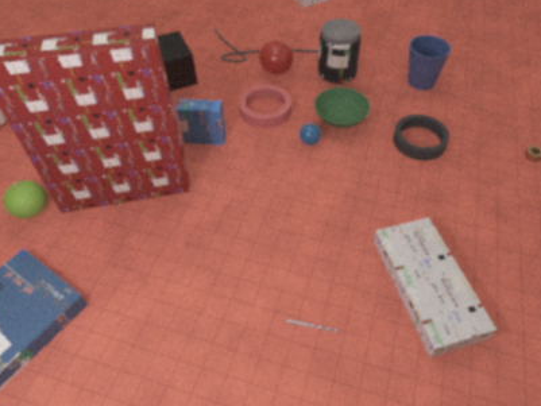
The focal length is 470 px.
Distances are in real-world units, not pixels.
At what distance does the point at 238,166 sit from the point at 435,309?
39.0cm

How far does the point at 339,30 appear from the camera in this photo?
0.88 meters

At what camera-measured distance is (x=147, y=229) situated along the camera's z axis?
74.0 cm

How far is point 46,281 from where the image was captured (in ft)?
2.16

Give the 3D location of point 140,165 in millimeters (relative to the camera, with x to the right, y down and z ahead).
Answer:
(-194, -58, 714)

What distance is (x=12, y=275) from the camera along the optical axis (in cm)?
66.6

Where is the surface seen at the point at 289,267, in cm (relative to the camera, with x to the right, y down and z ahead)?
(2.8, 9.2, 69.1)

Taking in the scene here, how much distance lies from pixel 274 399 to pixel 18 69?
49.3cm

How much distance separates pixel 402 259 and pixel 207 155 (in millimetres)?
379

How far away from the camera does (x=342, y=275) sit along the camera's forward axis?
0.68 metres

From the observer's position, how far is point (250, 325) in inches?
25.22

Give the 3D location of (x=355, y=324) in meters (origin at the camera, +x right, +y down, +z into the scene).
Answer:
(0.113, 0.159, 0.636)

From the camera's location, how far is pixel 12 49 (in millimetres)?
560

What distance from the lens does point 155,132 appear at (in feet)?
2.20

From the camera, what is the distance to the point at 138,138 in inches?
26.45
